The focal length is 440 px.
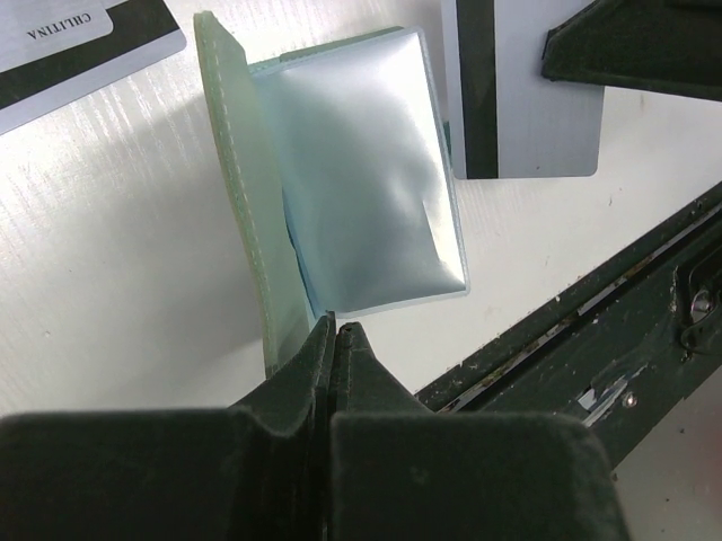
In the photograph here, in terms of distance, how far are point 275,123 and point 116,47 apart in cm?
5.3

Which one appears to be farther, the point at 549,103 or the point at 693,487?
the point at 693,487

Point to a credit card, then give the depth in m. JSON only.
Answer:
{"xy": [530, 125], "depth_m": 0.159}

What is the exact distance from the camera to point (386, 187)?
157mm

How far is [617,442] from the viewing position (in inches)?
12.53

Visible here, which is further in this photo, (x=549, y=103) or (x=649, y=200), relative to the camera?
(x=649, y=200)

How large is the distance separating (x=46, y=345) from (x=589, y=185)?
27.7 centimetres

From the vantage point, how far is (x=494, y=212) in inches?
8.94

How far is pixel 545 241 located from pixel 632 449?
0.198 metres

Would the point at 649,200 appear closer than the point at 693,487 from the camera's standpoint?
Yes

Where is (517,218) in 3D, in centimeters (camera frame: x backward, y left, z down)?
(-23.6, -8.2, -3.1)

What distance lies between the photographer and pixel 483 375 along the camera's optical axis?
0.249 m

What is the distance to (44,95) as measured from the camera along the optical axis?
13.1cm

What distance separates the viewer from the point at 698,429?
0.382 meters

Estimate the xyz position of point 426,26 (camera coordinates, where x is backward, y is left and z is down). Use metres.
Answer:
(-0.191, -0.028, -0.109)

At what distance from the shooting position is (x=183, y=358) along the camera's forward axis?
0.162 meters

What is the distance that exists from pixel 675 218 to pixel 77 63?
0.366m

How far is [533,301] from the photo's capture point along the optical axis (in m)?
0.253
